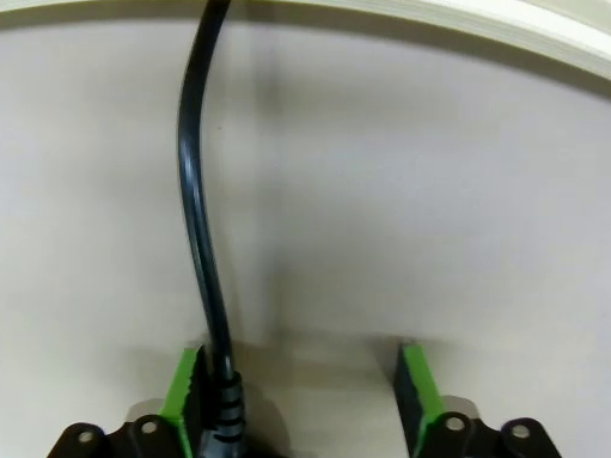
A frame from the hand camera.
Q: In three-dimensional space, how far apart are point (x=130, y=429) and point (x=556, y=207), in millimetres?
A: 154 mm
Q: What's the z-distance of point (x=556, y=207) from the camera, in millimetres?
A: 139 mm
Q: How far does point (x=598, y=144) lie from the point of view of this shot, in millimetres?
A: 134 mm
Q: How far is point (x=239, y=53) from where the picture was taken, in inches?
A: 5.1 in
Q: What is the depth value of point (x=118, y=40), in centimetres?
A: 12.9 cm
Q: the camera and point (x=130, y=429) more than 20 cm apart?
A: no
